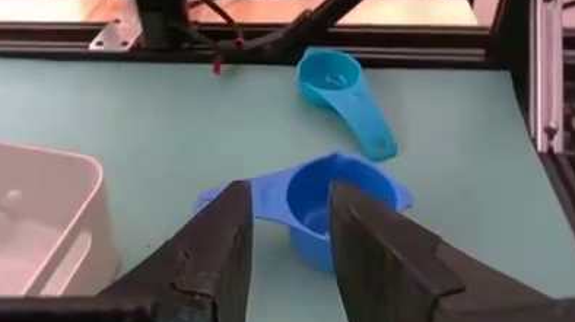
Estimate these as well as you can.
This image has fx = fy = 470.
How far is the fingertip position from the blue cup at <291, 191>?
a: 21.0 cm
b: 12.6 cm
a
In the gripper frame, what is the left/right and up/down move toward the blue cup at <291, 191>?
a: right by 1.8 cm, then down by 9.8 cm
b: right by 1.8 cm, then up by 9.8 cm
a
